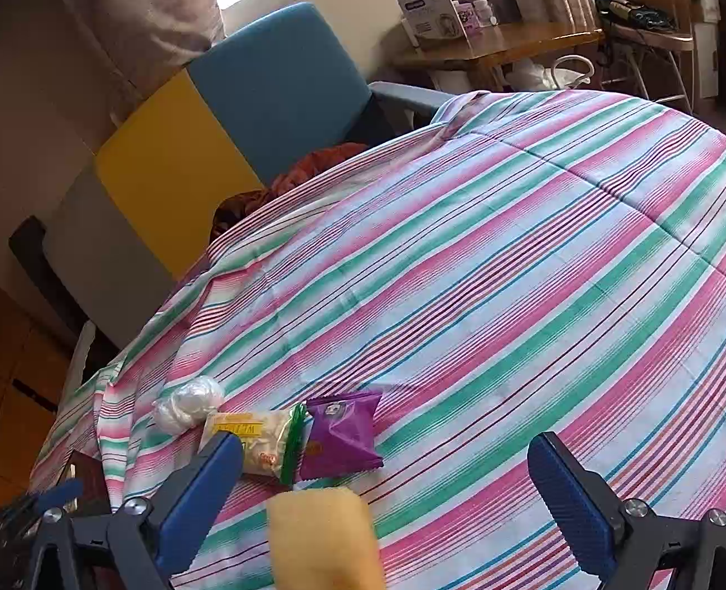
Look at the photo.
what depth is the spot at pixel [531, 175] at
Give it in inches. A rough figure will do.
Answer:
12 inches or so.
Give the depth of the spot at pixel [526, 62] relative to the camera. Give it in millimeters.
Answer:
Its depth is about 679 millimeters.
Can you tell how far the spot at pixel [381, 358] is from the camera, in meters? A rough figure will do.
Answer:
It's about 0.25 meters away.
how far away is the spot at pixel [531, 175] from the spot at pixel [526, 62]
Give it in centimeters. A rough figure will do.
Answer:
About 67 centimeters apart.
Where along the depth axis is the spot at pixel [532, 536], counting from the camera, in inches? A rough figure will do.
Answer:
It's 5 inches away.
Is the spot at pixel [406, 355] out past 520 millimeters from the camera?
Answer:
No
